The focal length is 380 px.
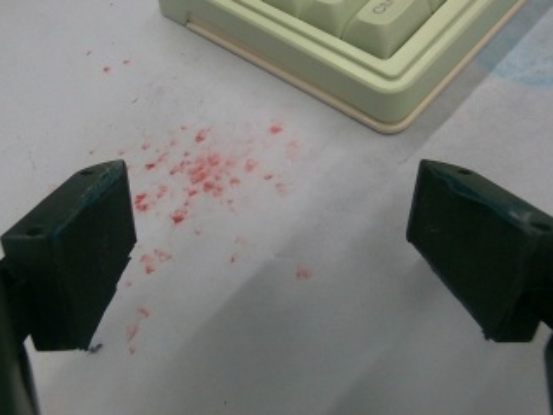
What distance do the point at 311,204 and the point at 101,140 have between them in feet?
0.35

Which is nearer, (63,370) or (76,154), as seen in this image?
(63,370)

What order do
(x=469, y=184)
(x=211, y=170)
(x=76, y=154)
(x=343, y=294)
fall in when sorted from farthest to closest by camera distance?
1. (x=76, y=154)
2. (x=211, y=170)
3. (x=343, y=294)
4. (x=469, y=184)

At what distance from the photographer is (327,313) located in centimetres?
11.1

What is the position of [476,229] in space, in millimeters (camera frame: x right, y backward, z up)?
(42, -81, -5)

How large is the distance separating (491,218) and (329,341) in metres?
0.06

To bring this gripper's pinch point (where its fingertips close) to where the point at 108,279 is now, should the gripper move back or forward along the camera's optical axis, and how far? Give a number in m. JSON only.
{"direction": "back", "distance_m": 0.023}

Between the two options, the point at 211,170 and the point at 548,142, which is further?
the point at 211,170

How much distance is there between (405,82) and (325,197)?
0.04 m

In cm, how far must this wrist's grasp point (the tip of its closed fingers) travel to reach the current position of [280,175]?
2.9

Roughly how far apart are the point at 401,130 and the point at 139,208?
0.333ft

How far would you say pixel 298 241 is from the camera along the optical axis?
0.12 metres

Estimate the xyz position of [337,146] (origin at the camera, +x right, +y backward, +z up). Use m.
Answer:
(0.021, -0.135, 0.022)

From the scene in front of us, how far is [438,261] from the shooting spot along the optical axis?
0.09 m

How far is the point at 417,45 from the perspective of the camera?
0.383ft

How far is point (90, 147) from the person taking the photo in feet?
0.55

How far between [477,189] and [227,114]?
4.01 inches

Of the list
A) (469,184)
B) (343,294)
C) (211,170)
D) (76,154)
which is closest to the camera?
(469,184)

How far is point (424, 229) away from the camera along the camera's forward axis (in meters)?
0.10

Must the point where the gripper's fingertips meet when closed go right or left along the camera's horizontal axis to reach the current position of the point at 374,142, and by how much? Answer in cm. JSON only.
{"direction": "right", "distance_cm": 3.6}

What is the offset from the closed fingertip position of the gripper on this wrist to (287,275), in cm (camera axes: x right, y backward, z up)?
(0.6, -1.1, -2.6)

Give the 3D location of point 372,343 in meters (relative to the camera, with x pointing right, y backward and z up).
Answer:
(0.026, -0.104, -0.037)

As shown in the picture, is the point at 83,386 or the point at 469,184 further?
the point at 83,386

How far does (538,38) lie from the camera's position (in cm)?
13.1

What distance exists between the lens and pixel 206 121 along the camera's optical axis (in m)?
0.16

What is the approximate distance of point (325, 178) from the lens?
0.427 ft

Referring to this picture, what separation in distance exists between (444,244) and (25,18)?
0.29 metres
